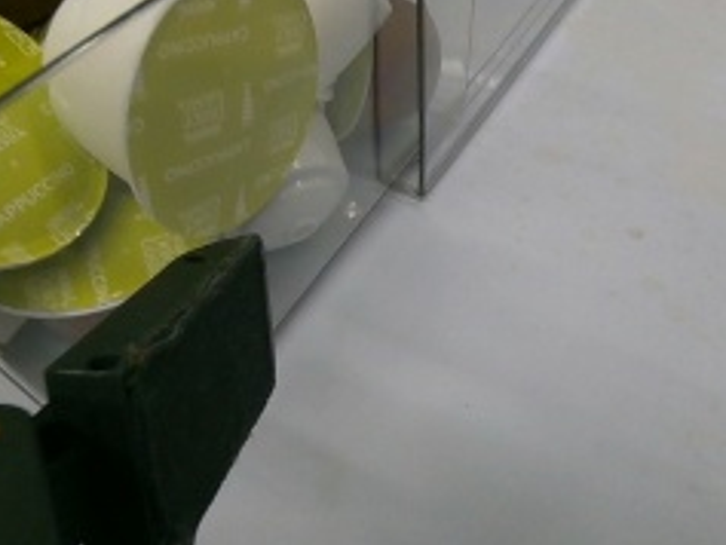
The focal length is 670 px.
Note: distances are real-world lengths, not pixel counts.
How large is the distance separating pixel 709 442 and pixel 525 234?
0.080m

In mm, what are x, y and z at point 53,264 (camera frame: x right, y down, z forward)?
(-49, -1, 117)

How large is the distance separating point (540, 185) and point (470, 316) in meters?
0.059

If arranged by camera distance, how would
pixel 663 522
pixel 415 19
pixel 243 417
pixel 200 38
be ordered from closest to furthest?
pixel 243 417, pixel 200 38, pixel 663 522, pixel 415 19

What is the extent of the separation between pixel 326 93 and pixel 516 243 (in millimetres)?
78

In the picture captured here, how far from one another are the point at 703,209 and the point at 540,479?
11.1cm

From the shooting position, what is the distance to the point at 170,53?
11.1 centimetres

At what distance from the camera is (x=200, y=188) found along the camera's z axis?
0.431ft

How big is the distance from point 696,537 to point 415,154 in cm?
12.7

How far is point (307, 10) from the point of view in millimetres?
137

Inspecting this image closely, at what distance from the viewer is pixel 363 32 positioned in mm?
155

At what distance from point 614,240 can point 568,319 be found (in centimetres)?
3.6

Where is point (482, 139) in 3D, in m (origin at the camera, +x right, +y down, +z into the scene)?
(0.043, -0.048, 0.233)

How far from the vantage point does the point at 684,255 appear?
0.633ft

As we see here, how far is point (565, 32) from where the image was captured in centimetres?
27.5

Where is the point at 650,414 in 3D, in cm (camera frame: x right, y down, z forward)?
(7.3, 3.7, 16.2)

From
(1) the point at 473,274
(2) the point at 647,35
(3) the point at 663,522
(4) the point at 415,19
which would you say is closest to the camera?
(3) the point at 663,522

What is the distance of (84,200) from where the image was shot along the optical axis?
0.370 ft

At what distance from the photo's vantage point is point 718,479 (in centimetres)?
15.0

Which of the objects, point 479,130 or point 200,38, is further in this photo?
point 479,130

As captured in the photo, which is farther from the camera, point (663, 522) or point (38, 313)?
point (663, 522)

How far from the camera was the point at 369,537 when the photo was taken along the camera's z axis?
151mm

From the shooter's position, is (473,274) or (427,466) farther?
(473,274)
